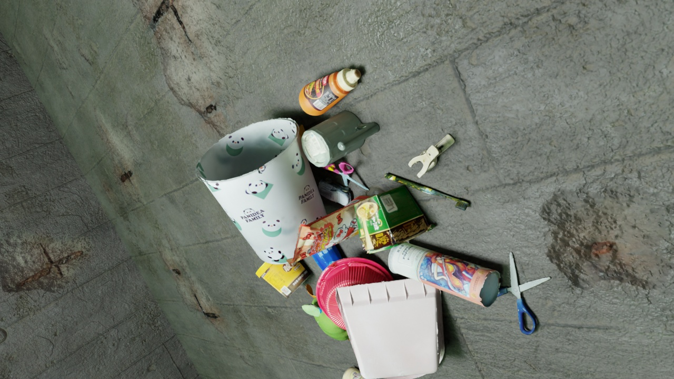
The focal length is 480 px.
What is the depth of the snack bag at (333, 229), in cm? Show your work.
Edge pixels: (287, 261), (368, 196)
Actual size ≈ 21.7 cm
Size in the image = √((368 − 287)² + (261 − 196)²) = 104 px
Distance = focal length × actual size / size in the image = 480 × 21.7 / 104 = 100.2 cm
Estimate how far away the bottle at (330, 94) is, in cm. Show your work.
Edge pixels: (303, 110), (356, 68)
Actual size ≈ 13.2 cm
Size in the image = √((356 − 303)² + (110 − 68)²) = 68 px
Distance = focal length × actual size / size in the image = 480 × 13.2 / 68 = 93.2 cm
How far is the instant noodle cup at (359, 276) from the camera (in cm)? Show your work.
Edge pixels: (381, 265), (330, 319)
Actual size ≈ 17.2 cm
Size in the image = √((381 − 330)² + (319 − 265)²) = 74 px
Distance = focal length × actual size / size in the image = 480 × 17.2 / 74 = 111.6 cm
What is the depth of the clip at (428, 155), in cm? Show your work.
Edge pixels: (409, 167), (451, 135)
Actual size ≈ 9.3 cm
Size in the image = √((451 − 409)² + (167 − 135)²) = 53 px
Distance = focal length × actual size / size in the image = 480 × 9.3 / 53 = 84.2 cm
